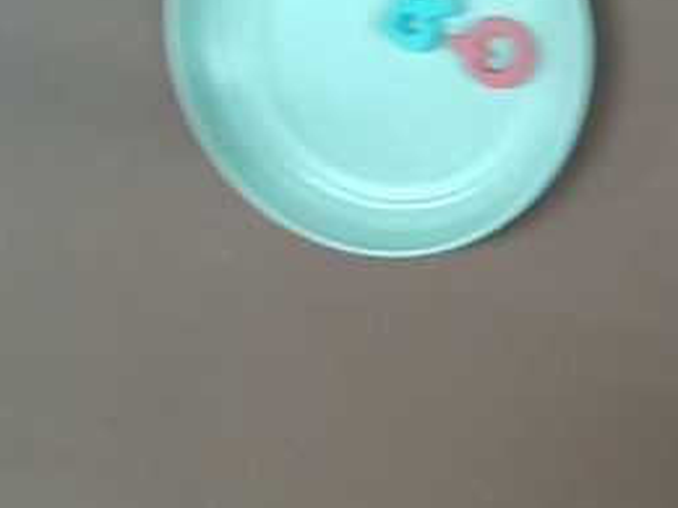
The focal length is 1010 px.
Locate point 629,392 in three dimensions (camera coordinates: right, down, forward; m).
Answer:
(0.147, 0.071, 0.498)

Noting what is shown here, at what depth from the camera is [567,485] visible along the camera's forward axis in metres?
0.529

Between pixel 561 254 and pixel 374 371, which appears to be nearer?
pixel 561 254

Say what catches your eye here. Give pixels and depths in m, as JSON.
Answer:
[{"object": "mint plate", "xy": [301, 74], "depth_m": 0.503}]

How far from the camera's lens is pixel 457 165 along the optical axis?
1.589 ft

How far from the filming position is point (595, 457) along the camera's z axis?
1.698ft

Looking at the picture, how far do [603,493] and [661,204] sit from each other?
0.539 feet

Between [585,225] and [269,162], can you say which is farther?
[269,162]

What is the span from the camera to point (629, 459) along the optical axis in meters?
0.511

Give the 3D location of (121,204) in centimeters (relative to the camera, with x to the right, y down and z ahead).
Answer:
(-11.3, -2.7, 57.3)

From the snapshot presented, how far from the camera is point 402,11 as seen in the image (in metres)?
0.465

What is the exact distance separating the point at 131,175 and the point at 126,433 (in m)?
0.160

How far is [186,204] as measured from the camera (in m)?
0.558

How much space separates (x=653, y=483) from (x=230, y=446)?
24.1 centimetres

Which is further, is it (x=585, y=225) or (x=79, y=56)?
(x=79, y=56)

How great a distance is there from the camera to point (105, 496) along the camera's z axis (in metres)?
0.649

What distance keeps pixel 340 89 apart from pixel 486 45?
3.04 inches

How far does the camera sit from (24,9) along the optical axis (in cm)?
55.3
